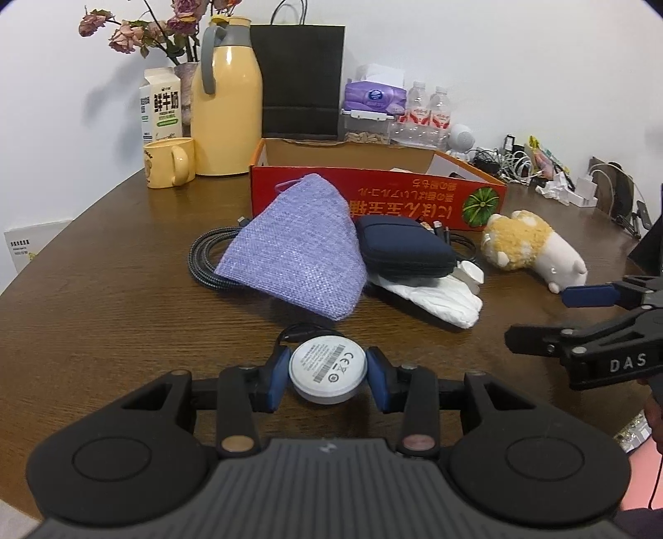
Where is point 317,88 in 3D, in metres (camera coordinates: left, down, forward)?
(0.025, -0.409, 0.583)

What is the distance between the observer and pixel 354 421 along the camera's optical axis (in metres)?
0.15

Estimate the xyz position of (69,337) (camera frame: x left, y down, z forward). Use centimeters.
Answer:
(20.1, 4.6, 17.3)

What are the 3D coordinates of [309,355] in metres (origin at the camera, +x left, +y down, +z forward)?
(0.009, 0.036, 0.141)

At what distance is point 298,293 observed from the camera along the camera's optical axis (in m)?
0.18

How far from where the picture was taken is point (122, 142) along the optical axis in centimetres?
65.2

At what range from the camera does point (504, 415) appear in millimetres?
65

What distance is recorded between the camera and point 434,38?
616 mm

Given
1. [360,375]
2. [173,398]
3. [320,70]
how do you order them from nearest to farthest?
[173,398] < [360,375] < [320,70]

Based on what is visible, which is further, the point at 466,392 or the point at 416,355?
the point at 416,355

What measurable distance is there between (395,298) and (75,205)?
99.5 centimetres

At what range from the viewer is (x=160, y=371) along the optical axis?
0.545 ft

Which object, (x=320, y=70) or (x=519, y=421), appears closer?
(x=519, y=421)

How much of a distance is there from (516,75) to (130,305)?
109.4 cm

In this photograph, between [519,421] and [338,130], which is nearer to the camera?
[519,421]

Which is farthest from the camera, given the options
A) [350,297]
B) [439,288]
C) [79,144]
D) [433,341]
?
[79,144]

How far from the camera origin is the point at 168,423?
0.06 metres

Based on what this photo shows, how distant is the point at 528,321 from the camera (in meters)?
0.23

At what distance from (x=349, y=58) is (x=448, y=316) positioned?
2.366 ft

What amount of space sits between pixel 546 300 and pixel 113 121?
991mm

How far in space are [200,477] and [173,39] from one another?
769mm

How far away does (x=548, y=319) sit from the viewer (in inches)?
9.19

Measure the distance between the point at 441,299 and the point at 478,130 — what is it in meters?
0.81
